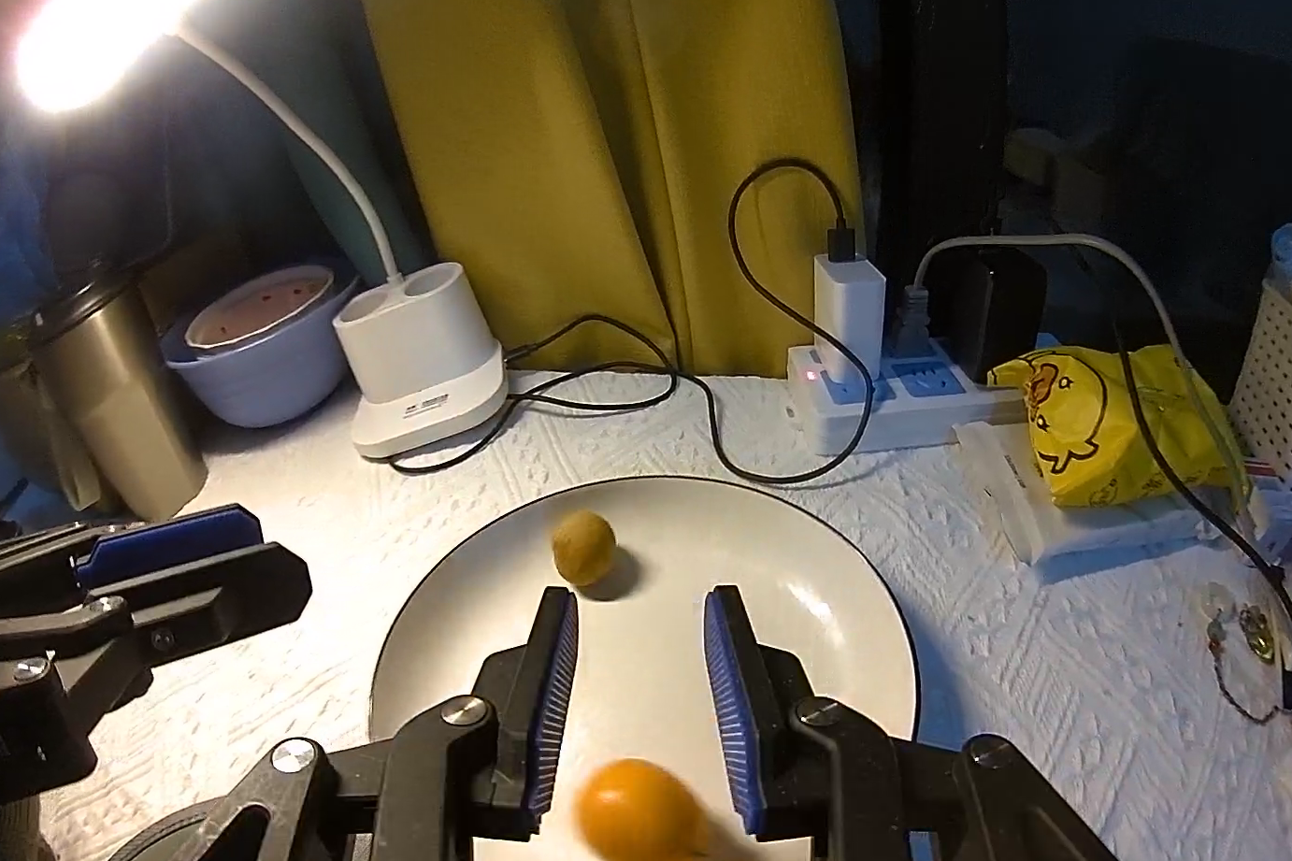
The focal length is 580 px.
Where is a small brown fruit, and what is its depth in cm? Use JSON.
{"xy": [584, 547], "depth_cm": 21.6}
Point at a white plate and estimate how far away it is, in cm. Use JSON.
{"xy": [845, 588], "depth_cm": 19.0}
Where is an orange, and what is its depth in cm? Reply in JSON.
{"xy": [642, 816], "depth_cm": 12.7}
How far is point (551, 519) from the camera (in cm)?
23.3
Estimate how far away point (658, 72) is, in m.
0.239
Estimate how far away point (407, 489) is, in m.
0.297
